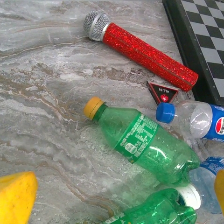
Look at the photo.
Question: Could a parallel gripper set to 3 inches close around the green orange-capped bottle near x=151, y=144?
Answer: Yes.

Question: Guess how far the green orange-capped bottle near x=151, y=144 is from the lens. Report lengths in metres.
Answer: 0.216 metres.

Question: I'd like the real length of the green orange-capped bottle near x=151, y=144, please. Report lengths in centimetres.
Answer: 15.1 centimetres.

